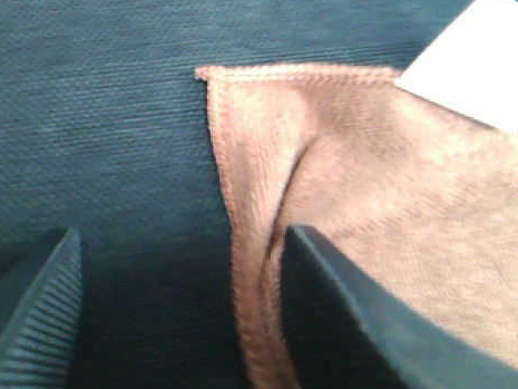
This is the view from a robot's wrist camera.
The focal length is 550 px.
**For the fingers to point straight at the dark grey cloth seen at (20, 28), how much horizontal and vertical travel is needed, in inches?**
left: 1.7 in; up: 1.6 in

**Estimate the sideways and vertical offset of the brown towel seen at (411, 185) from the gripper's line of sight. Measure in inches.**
right: 2.4 in; up: 0.2 in

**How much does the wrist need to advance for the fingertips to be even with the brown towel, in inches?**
1.1 in

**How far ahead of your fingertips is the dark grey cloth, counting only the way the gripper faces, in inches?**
2.2 in

